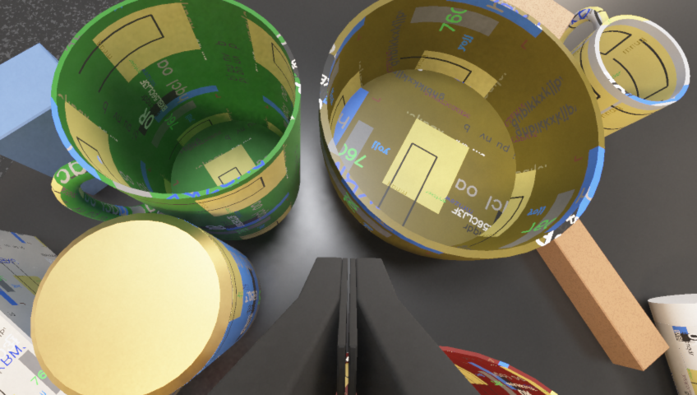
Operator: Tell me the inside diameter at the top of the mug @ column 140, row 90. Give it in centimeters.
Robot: approximately 9.4 cm
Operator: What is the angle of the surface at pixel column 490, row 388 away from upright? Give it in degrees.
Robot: approximately 13 deg
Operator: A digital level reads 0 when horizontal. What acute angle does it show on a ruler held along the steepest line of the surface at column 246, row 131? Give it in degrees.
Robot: approximately 0 deg
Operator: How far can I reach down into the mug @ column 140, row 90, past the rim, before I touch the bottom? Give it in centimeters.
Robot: approximately 12.1 cm
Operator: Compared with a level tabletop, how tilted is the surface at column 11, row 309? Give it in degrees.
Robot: approximately 90 deg
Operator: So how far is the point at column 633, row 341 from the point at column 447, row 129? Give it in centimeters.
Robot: approximately 20.6 cm
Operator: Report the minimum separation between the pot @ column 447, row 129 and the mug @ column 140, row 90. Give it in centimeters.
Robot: approximately 1.3 cm
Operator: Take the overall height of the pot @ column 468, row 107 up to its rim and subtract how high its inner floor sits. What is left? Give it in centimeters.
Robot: approximately 7.3 cm
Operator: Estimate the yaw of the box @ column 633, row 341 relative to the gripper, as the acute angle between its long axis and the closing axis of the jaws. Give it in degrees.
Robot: approximately 58 deg
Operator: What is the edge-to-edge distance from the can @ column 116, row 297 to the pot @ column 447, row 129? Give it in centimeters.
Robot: approximately 7.2 cm
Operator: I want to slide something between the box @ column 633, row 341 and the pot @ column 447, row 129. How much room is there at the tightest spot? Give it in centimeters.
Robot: approximately 2.2 cm
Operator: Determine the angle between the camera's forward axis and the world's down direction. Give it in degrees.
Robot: approximately 17 deg
